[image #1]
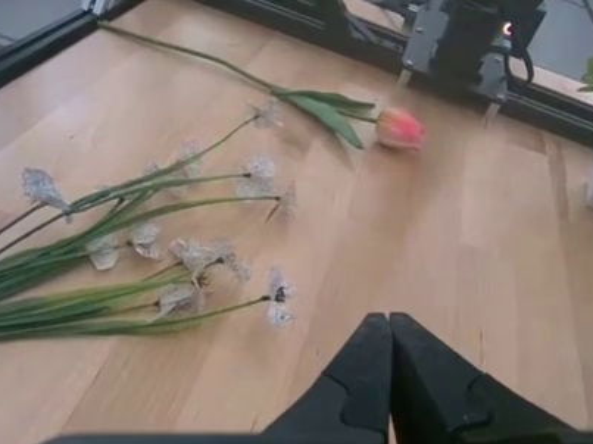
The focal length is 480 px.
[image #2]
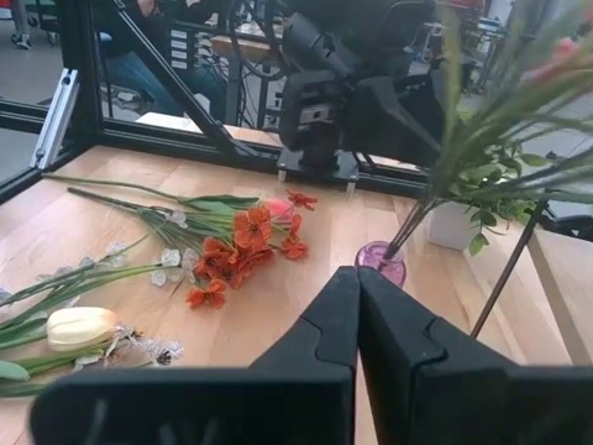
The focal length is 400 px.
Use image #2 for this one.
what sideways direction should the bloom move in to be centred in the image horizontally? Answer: Right
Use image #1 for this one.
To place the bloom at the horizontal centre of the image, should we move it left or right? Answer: Left
